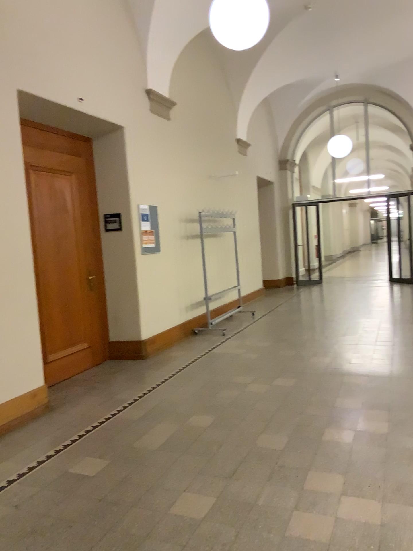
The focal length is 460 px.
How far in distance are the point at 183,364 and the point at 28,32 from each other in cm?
346

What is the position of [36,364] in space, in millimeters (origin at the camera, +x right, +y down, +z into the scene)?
(-1410, 786, 3811)

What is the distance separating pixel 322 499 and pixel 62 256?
3497 millimetres

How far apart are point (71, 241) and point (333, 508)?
3696 millimetres

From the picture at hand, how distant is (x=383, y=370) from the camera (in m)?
4.18

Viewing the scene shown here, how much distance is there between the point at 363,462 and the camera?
103 inches

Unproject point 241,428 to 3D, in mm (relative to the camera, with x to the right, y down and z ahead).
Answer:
(246, 1104, 3176)

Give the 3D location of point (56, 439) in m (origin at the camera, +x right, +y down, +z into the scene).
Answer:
(-1.05, 1.19, 3.21)

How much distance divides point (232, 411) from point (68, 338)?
6.95 feet

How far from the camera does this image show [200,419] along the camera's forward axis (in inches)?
133

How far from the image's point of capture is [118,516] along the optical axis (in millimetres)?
2248

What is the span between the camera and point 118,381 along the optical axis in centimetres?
449

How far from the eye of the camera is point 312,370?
438 cm

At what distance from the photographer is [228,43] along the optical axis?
12.6ft

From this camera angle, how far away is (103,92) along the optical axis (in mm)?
4781

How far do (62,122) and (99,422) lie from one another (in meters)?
2.97

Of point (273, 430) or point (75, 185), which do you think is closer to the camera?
point (273, 430)

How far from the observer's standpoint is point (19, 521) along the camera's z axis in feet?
7.46

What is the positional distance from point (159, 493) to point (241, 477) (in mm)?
457
